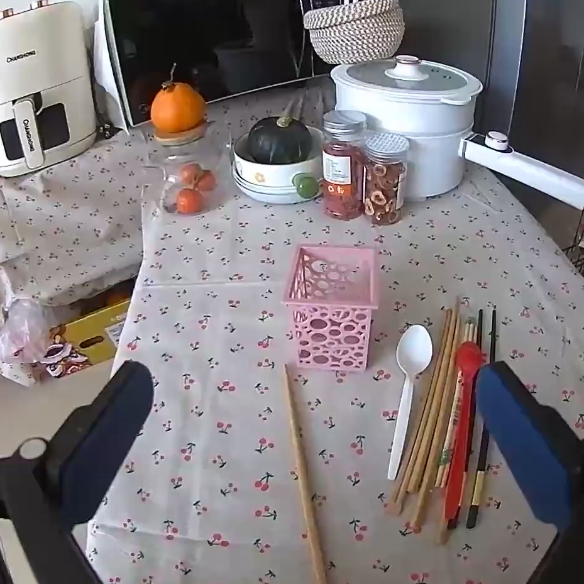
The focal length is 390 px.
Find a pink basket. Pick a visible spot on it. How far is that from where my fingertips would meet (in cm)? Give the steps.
Where the fingertips would meet: at (312, 356), depth ≈ 13.1 cm
Pink basket: at (321, 330), depth ≈ 32.7 cm
Forward = object depth − fingertip depth = 32.7 − 13.1 = 19.6 cm
Right of the fingertips ≈ 0.8 cm
Down from the fingertips ≈ 2.9 cm
Total distance = √(forward² + right² + down²) = √(19.6² + 0.8² + 2.9²) = 19.8 cm
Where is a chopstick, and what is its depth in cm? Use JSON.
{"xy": [293, 417], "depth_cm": 32.2}
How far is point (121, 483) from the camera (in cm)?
26.8
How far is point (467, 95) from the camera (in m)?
0.46
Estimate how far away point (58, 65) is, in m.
0.49
